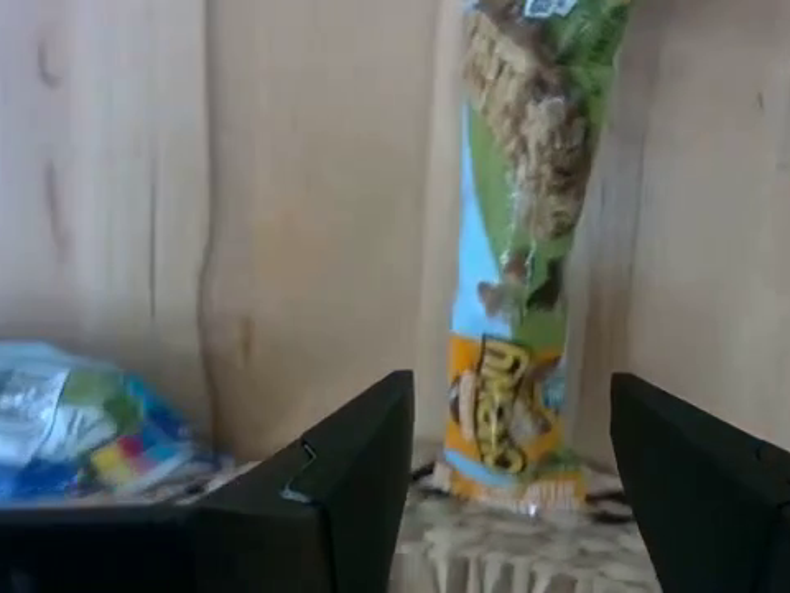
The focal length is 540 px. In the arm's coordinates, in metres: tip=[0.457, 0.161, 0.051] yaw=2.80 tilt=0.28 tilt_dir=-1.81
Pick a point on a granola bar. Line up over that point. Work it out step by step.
Granola bar: at (517, 247)
Spot straight below the gripper: (510, 384)
Error right in the picture ≈ 0.001 m
Error up in the picture ≈ 0.030 m
Picture right, in the arm's axes = (cos(yaw), sin(yaw)) = (cos(2.80), sin(2.80)) = (-0.942, 0.335)
Picture up, in the arm's axes = (-sin(yaw), cos(yaw)) = (-0.335, -0.942)
Move = error right × picture right + error up × picture up = 0.001 × (-0.942, 0.335) + 0.030 × (-0.335, -0.942) = (-0.011, -0.028) m
Target = tip + move = (0.457, 0.161) + (-0.011, -0.028) = (0.446, 0.133) m
Distance to move = √((-0.011)² + (-0.028)²) = 0.030 m
Lined up to begin with (within 0.02 m)? 0.030 ≥ 0.02, so no
